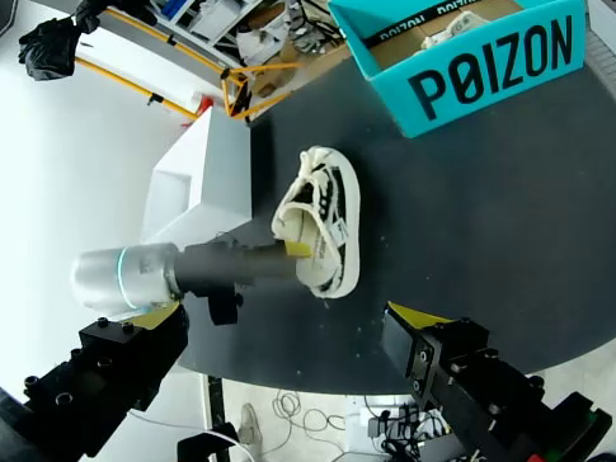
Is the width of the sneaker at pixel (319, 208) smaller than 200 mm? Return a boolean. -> True
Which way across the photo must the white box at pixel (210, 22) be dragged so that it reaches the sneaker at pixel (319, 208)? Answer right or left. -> Right
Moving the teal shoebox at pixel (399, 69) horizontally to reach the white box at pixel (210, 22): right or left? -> Left
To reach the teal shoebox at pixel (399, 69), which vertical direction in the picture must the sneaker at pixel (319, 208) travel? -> Up
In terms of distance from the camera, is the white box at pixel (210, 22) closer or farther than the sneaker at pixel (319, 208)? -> Farther
